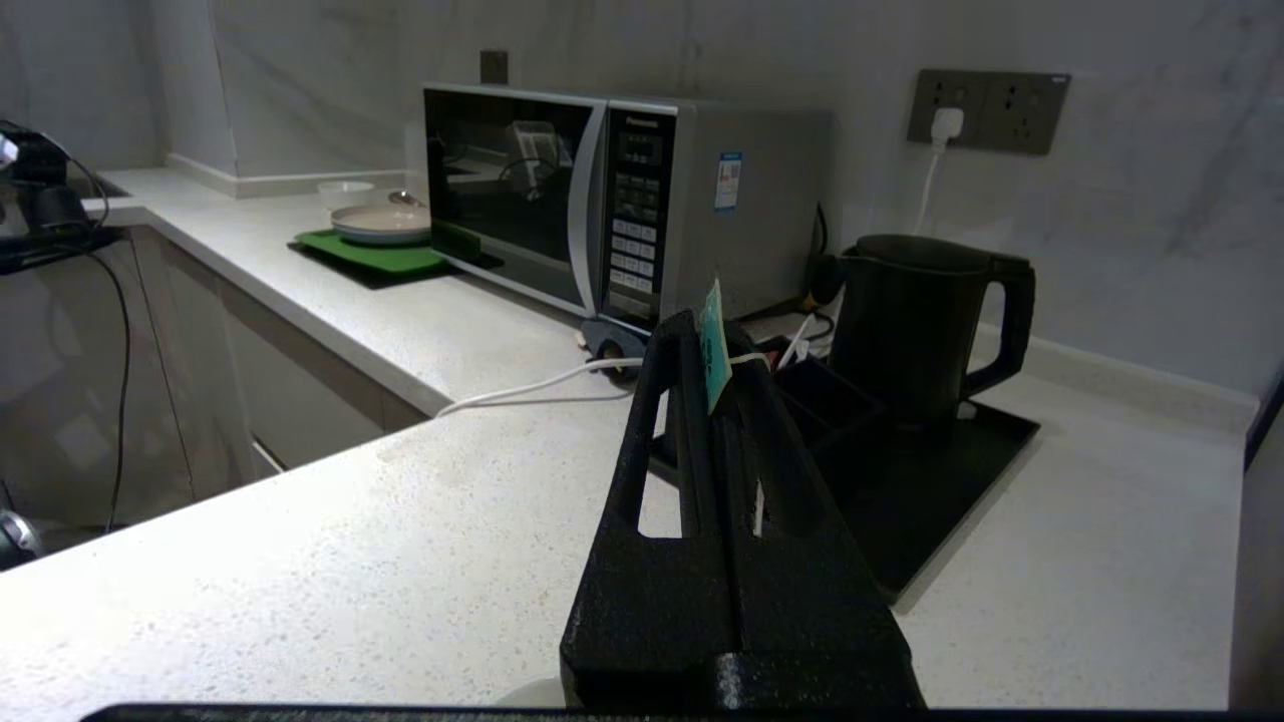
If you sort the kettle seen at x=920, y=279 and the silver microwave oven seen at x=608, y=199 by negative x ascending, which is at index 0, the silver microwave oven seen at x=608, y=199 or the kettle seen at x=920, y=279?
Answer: the kettle
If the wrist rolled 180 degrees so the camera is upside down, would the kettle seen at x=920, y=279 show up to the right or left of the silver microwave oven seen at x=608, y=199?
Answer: left
